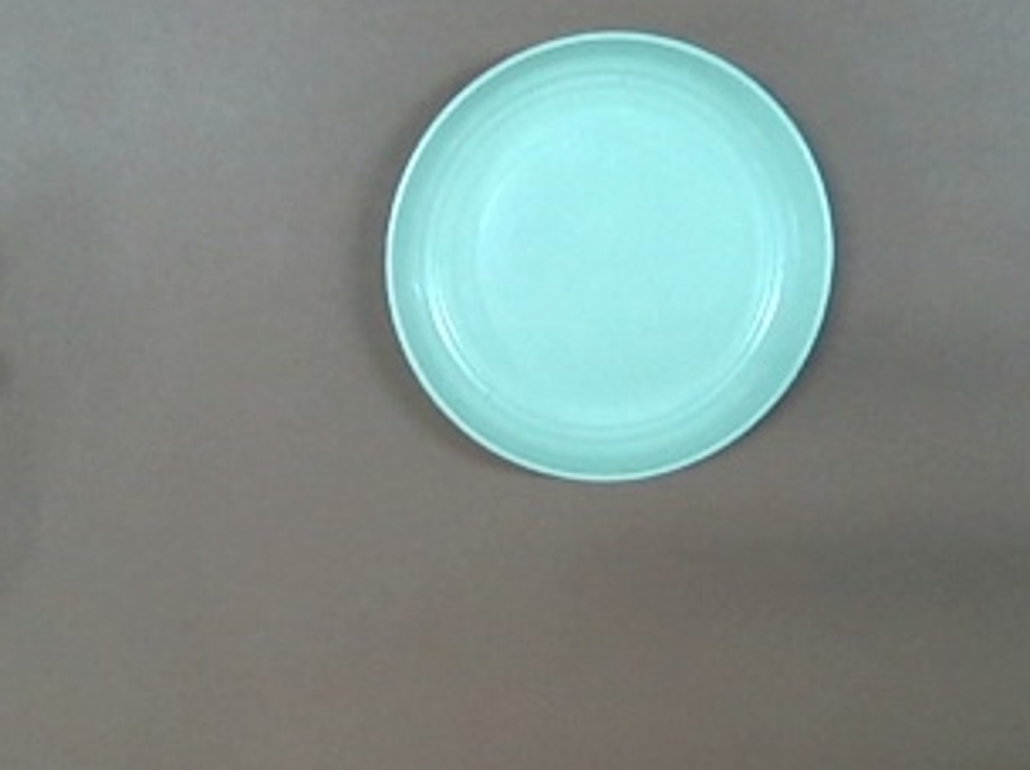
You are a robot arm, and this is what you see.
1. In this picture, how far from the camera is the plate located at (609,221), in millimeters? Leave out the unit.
600
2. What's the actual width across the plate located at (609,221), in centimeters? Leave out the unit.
20.0
